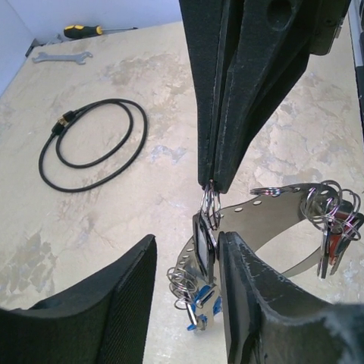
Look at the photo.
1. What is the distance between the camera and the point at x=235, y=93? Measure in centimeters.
11.9 centimeters
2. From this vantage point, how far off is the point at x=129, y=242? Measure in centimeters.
41.7 centimeters
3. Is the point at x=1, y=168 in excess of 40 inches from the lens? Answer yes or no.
No
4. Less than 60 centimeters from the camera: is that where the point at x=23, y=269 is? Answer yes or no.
Yes
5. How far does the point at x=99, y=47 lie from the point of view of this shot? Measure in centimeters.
72.7 centimeters
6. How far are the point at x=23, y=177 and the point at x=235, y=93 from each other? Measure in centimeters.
52.2 centimeters
